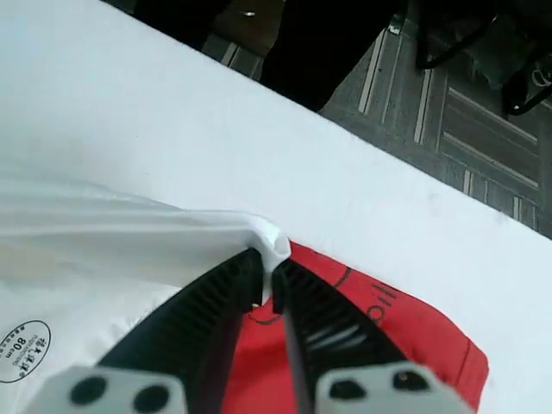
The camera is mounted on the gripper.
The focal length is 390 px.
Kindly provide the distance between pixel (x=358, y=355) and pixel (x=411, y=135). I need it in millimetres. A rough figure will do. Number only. 1374
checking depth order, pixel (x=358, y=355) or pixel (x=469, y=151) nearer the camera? pixel (x=358, y=355)
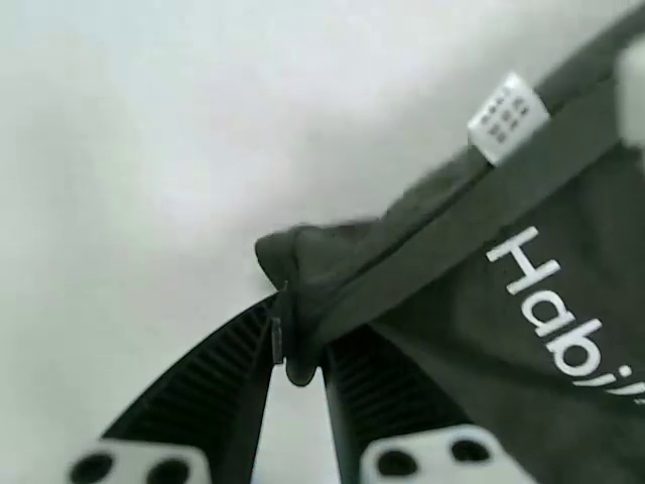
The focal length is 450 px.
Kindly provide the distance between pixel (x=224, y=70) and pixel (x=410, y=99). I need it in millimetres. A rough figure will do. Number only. 72
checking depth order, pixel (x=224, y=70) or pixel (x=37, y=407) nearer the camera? pixel (x=224, y=70)
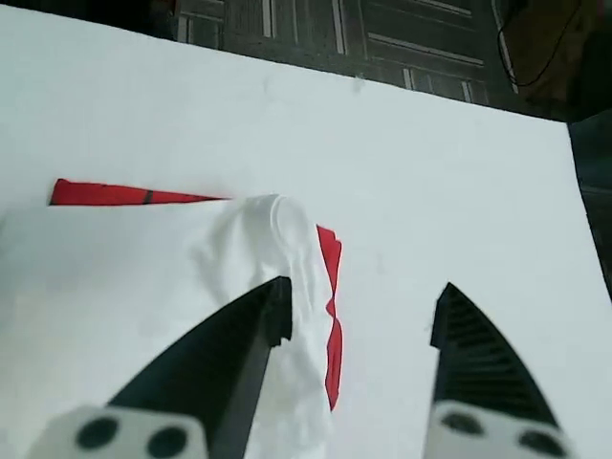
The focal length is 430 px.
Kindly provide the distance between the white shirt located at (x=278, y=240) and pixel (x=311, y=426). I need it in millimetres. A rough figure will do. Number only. 90
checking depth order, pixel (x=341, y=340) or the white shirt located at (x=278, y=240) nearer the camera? white shirt located at (x=278, y=240)
